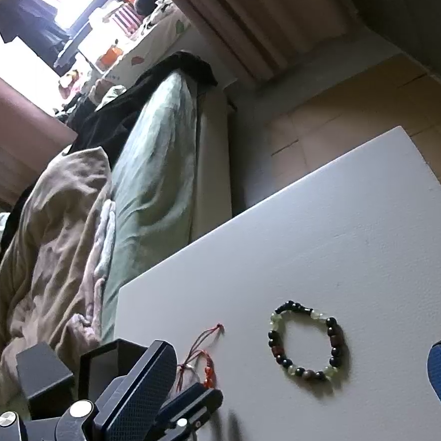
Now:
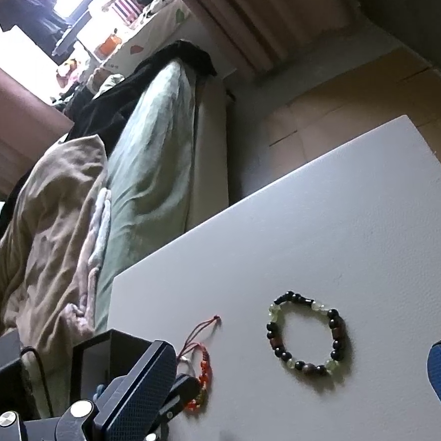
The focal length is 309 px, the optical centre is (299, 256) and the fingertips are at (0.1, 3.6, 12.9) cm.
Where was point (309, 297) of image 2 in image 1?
[308, 306]
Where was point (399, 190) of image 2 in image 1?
[394, 200]
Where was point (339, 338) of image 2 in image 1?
[337, 345]
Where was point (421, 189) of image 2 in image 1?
[415, 198]
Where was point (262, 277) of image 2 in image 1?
[266, 285]
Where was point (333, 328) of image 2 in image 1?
[332, 336]
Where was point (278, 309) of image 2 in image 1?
[279, 318]
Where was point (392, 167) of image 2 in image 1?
[387, 177]
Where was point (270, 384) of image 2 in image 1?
[271, 389]
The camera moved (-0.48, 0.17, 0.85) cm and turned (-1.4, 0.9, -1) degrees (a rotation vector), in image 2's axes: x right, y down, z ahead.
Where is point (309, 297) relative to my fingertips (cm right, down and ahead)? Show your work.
Match in image 1: (308, 306)
Lens distortion: small
Corrected for the turn = (308, 306) rotated by (1.4, -0.9, 1) degrees = (302, 298)
Parallax in x = 302 − 309 = -7 px, too small to triangulate
Depth ≈ 22.7 cm
Right of the camera = (x − centre x) × depth ÷ focal length = (309 − 299) × 22.7 ÷ 309 = 0.7 cm
Down from the camera = (y − centre y) × depth ÷ focal length = (297 − 256) × 22.7 ÷ 309 = 3.0 cm
From the fingertips = (right, down, depth) − fingertips = (0.7, 3.0, 22.7) − (0.1, 3.6, 12.9) = (0.6, -0.6, 9.8) cm
If I closed now, would that point be between the fingertips? no
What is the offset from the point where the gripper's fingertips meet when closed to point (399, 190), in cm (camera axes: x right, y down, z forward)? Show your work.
Match in image 1: (394, 200)
Lens distortion: small
Corrected for the turn = (394, 200) rotated by (1.4, -0.9, 1) degrees = (390, 194)
Parallax in x = 390 − 399 = -9 px, too small to triangulate
Depth ≈ 22.3 cm
Right of the camera ≈ 7.6 cm
Down from the camera ≈ -5.1 cm
From the fingertips = (right, down, depth) − fingertips = (7.6, -5.1, 22.3) − (0.1, 3.6, 12.9) = (7.5, -8.7, 9.4) cm
If I closed now, would that point be between the fingertips? no
